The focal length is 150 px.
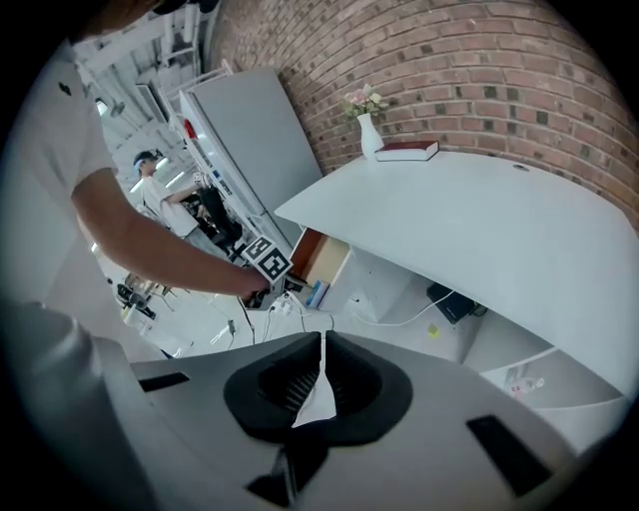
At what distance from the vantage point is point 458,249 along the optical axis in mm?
200

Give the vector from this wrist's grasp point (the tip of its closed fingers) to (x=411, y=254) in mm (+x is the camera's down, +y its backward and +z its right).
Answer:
(-54, -129, 160)

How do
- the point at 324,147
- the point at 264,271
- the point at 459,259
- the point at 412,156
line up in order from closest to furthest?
the point at 459,259
the point at 264,271
the point at 412,156
the point at 324,147

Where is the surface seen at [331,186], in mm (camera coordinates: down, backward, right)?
(-289, -603, 44)

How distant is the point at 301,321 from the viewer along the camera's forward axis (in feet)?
3.901

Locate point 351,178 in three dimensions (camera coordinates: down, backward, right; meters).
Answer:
(-0.320, -0.587, 0.127)

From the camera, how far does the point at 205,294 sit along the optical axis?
2.116m

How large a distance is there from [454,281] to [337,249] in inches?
20.57

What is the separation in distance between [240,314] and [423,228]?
6.032 feet

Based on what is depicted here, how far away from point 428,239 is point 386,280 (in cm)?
56.1

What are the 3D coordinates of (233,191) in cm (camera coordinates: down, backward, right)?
(-53.7, -111.7, -74.6)

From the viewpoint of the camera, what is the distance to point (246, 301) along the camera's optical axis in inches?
12.94

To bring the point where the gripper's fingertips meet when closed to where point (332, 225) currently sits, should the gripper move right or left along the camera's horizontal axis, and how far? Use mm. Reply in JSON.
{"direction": "right", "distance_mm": 37}

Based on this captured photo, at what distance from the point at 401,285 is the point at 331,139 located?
110.2cm

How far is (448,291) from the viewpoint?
31.62 inches

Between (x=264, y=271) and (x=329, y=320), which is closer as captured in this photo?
(x=264, y=271)

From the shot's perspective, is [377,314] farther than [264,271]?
Yes

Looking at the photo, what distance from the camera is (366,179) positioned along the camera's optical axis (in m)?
0.519

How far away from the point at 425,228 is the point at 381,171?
38.5 centimetres

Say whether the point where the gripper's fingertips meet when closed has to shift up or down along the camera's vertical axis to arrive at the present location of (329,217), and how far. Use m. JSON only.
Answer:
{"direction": "up", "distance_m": 0.160}

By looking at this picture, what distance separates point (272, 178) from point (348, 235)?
0.868m

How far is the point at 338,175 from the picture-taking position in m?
0.686

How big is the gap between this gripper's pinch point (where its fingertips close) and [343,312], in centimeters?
106.7

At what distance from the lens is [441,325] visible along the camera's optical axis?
0.732 m

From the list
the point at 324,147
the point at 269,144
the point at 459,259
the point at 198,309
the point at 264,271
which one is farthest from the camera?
the point at 198,309

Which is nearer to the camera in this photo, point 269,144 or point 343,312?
point 269,144

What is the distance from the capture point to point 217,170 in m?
1.036
